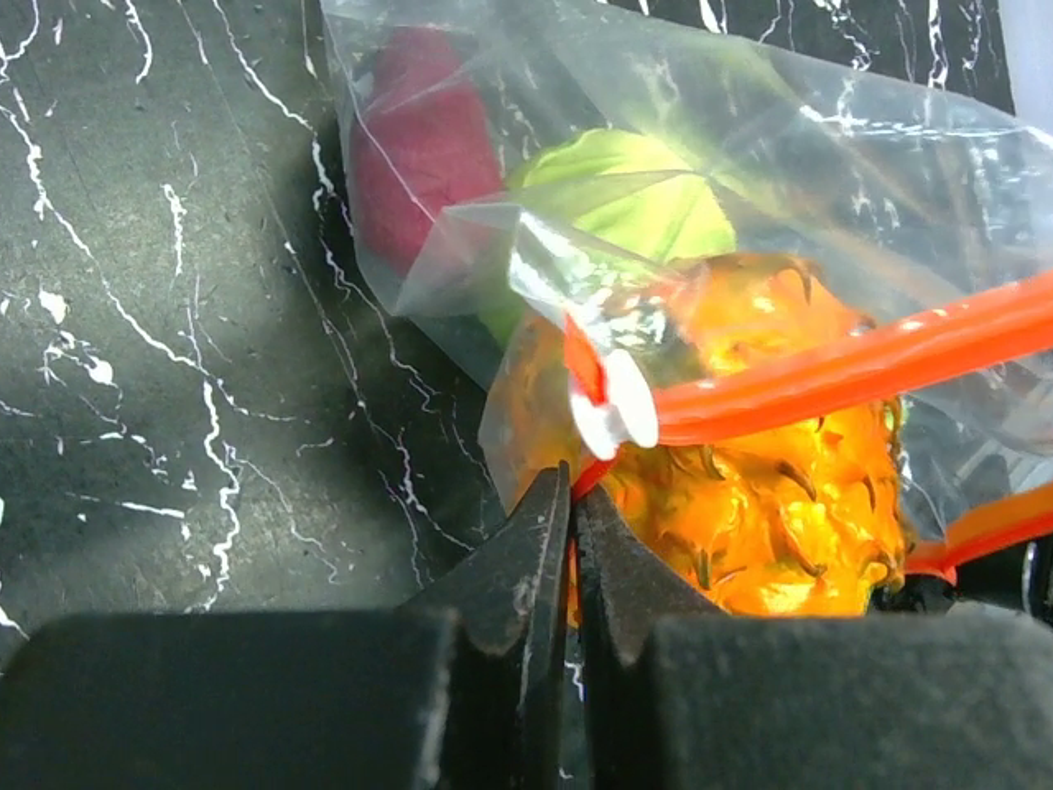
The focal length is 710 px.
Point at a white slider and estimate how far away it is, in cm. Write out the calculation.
Pixel: (621, 420)
Edge pixels: (572, 418), (650, 393)
Size in pixels = sqrt((650 - 572)^2 + (418 - 393)^2) = 82 px
Actual size ≈ 1.4 cm
Distance = focal length * actual size / size in pixels = 710 * 1.4 / 82 = 12.1 cm
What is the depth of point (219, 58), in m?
0.225
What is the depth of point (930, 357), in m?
0.116
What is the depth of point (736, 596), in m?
0.152
